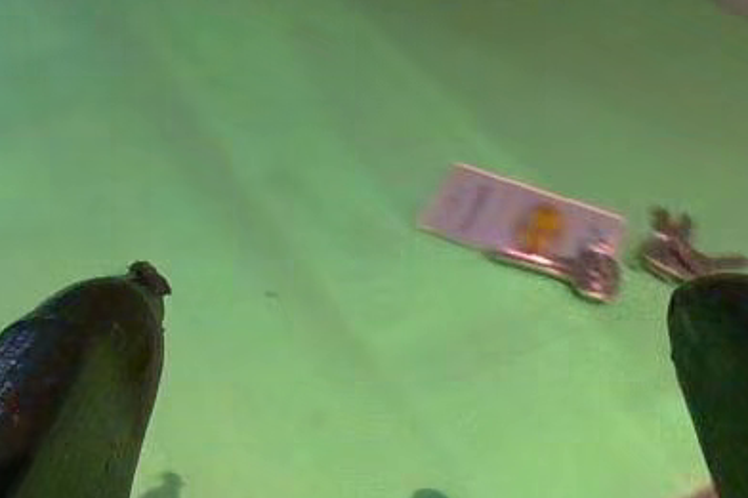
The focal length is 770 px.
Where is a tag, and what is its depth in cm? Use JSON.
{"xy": [483, 210], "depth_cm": 37.5}
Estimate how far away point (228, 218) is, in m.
0.352
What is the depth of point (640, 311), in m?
0.341
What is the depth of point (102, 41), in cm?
44.1
